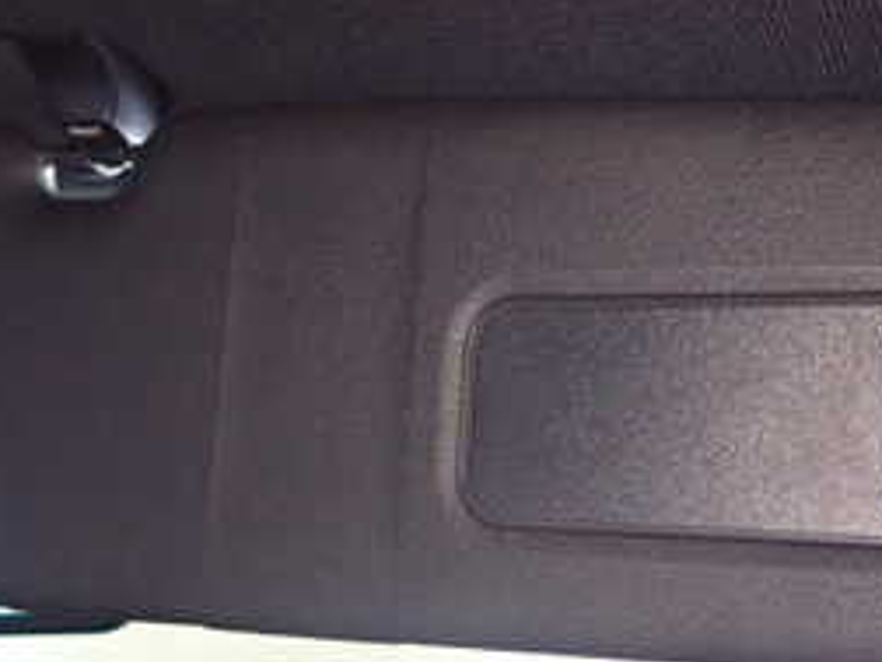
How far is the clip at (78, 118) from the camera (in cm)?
48.5
